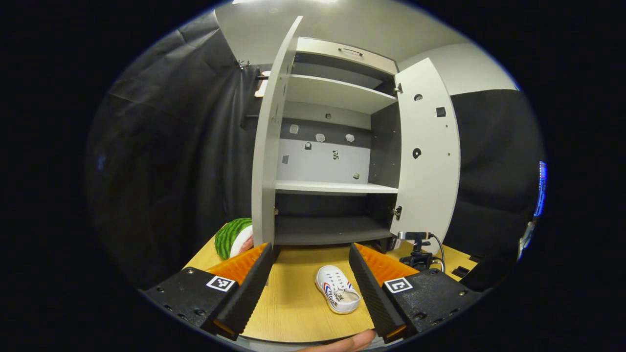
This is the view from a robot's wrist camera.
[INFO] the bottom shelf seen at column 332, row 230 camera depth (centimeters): 55.4
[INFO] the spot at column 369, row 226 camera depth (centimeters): 59.2
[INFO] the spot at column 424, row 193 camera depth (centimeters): 38.8
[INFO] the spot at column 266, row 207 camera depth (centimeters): 24.2
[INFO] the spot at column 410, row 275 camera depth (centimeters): 6.5
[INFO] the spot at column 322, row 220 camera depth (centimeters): 65.6
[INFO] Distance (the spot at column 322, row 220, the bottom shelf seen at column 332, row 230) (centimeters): 10.8
